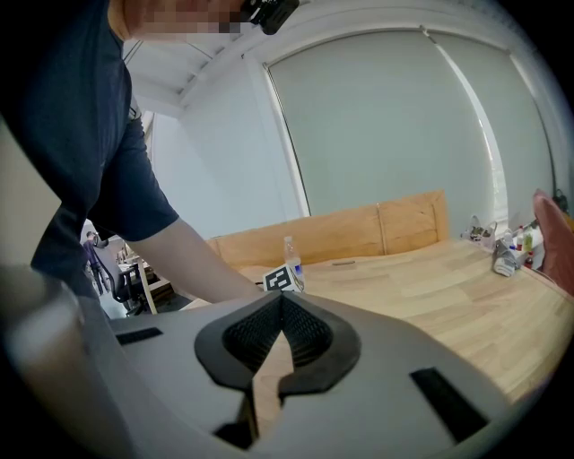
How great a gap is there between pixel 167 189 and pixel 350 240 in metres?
2.298

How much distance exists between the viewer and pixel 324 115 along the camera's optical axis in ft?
2.657

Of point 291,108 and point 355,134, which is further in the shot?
point 291,108

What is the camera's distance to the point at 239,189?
1031 millimetres

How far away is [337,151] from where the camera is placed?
32.83 inches

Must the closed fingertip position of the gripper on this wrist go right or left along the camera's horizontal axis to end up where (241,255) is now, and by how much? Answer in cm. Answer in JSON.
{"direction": "left", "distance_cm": 34.9}

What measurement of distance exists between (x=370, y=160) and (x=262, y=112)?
2.801 ft

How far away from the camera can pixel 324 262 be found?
29.58 inches

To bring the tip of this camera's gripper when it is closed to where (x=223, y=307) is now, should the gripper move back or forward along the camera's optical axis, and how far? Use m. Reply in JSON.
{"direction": "back", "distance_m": 0.033}

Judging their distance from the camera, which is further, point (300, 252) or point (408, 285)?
point (300, 252)

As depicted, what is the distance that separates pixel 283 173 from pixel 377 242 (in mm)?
694

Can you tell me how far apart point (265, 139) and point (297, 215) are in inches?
23.99

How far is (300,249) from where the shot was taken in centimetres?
82.8

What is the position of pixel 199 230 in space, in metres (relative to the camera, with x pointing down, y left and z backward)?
(0.042, 0.953, -1.328)

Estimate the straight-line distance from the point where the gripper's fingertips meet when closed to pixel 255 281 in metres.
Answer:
0.686

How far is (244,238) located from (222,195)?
0.457 metres

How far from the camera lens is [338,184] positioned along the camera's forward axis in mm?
874

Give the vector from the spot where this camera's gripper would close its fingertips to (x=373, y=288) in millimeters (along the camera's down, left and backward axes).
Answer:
(164, -314, -303)

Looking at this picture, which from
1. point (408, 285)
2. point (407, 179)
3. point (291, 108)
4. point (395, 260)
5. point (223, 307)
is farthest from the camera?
point (291, 108)

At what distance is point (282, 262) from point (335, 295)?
493 millimetres

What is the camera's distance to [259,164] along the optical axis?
3.056 ft

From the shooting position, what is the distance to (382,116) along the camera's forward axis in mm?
676

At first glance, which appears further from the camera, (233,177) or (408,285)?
(233,177)

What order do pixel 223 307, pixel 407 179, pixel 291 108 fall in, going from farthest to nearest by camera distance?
pixel 291 108 → pixel 407 179 → pixel 223 307

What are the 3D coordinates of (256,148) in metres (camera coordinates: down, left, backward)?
(-0.591, 0.233, -0.921)

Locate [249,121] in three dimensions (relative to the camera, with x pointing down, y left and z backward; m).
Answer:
(-0.842, 0.297, -0.900)

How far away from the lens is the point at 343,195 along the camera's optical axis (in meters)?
0.875
